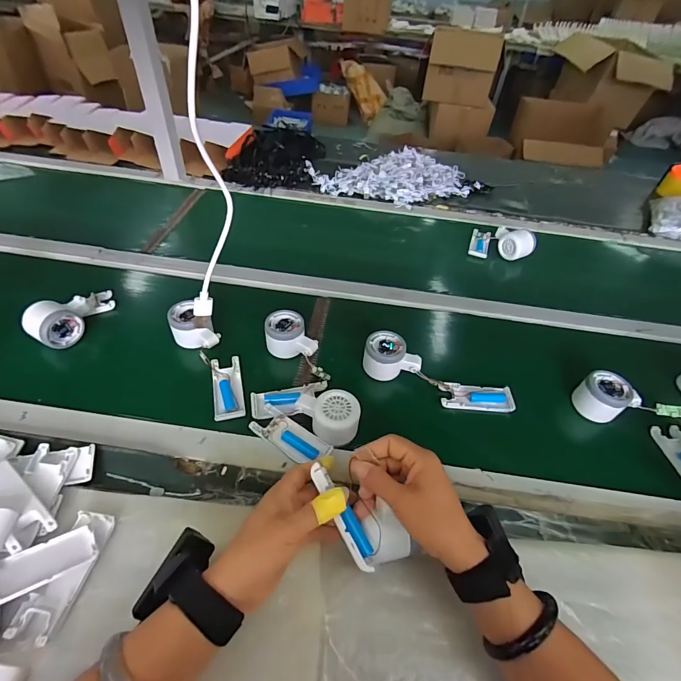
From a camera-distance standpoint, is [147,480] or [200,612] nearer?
[200,612]

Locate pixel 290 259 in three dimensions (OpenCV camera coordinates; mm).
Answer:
(-122, -198, 916)

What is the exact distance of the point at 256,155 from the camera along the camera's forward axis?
1.022m

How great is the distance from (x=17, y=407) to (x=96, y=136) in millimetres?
847

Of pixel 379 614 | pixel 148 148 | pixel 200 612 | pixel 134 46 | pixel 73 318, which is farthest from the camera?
pixel 148 148

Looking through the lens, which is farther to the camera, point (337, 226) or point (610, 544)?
point (337, 226)

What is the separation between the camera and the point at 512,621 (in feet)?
0.986

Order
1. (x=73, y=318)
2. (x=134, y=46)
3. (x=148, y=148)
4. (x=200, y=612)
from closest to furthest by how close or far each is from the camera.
(x=200, y=612) < (x=73, y=318) < (x=134, y=46) < (x=148, y=148)

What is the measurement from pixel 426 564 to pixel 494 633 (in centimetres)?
8.3

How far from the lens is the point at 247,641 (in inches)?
12.86

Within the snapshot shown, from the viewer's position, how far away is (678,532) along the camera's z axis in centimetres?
43.4

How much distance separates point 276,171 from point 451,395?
29.77 inches

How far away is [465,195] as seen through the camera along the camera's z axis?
101.1 cm

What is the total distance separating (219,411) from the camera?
500 millimetres

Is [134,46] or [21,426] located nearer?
[21,426]

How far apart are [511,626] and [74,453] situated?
18.19 inches

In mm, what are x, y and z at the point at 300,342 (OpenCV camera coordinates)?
(-59, 2, 553)

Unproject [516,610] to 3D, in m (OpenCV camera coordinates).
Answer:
(0.141, 0.216, 0.301)

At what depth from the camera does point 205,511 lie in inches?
16.00

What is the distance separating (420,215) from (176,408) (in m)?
0.711

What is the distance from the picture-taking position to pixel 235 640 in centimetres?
32.4

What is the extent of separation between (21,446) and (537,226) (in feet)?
3.529

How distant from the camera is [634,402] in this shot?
1.703ft
